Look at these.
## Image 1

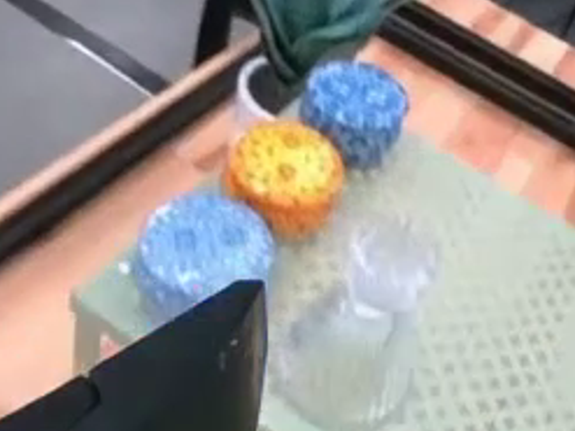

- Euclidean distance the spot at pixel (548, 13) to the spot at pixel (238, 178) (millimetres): 2217
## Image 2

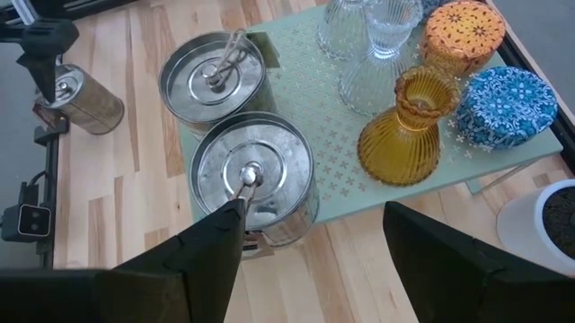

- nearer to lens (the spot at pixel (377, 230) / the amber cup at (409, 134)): amber cup at (409, 134)
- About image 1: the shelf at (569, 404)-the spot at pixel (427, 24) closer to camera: shelf at (569, 404)
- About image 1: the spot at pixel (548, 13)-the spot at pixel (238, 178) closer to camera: spot at pixel (238, 178)
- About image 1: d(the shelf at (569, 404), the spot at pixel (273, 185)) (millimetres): 199
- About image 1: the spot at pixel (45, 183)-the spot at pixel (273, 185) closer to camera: spot at pixel (273, 185)
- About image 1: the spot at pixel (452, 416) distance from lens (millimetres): 379
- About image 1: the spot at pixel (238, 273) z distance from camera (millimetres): 350
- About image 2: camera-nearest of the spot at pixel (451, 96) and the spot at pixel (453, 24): spot at pixel (451, 96)
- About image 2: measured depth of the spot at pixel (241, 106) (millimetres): 189
